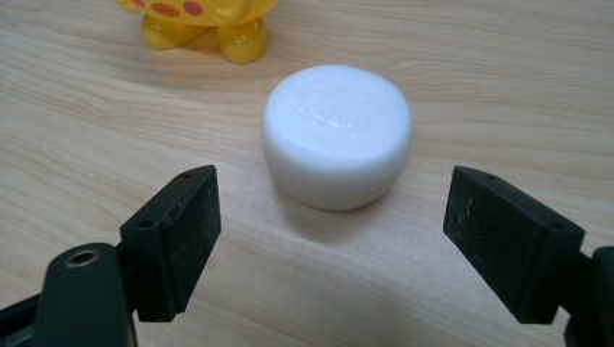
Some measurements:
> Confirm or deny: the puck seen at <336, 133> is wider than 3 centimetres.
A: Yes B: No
A: Yes
